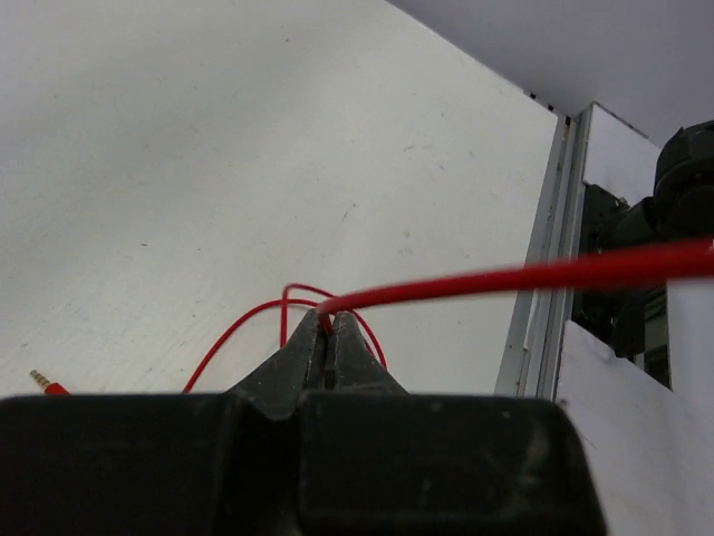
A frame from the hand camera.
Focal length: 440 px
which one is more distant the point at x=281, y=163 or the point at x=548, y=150 point at x=548, y=150
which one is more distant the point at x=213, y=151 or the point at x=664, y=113 point at x=664, y=113
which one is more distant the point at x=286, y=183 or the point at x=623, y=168 point at x=623, y=168
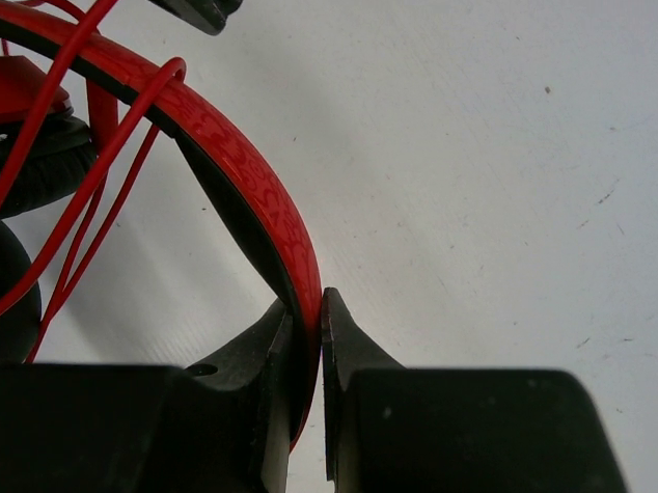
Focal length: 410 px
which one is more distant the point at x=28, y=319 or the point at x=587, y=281 point at x=587, y=281
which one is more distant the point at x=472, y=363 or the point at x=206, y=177 point at x=472, y=363
